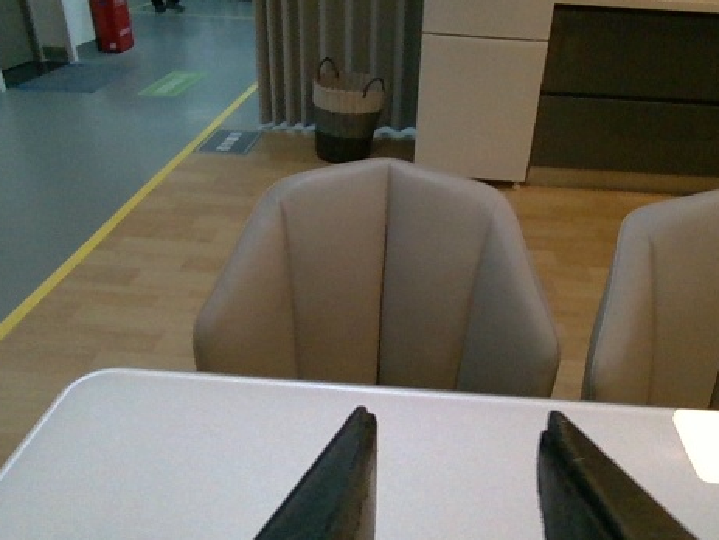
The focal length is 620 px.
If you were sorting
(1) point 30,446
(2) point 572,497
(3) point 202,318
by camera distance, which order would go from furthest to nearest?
(3) point 202,318 → (1) point 30,446 → (2) point 572,497

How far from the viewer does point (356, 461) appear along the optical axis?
0.268 feet

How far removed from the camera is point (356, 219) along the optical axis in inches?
33.74

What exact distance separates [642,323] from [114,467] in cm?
65.1

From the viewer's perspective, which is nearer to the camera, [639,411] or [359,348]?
[639,411]

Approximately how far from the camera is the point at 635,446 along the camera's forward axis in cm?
63.7

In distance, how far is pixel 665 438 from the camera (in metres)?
0.645

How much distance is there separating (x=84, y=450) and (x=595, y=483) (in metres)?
0.660

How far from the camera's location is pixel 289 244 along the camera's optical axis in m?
0.858

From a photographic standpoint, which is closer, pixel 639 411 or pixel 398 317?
pixel 639 411

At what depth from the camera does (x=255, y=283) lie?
0.831 meters

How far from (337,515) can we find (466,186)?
80.9 centimetres

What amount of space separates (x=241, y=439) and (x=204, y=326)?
20.3 centimetres

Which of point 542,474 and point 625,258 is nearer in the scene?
point 542,474

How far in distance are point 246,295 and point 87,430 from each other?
25.2cm

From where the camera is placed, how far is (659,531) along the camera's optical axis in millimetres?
68

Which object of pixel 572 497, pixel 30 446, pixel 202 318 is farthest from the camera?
pixel 202 318

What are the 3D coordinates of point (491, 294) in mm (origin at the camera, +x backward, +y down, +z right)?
(-818, 32, 176)

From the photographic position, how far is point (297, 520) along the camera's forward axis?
71 millimetres

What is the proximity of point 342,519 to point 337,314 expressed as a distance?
810 millimetres

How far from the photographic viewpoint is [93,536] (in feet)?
1.789

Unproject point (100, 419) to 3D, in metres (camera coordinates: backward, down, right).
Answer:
(-0.680, 0.163, -0.280)

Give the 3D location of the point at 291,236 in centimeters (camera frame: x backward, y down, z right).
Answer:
(-85.7, -4.5, -9.2)
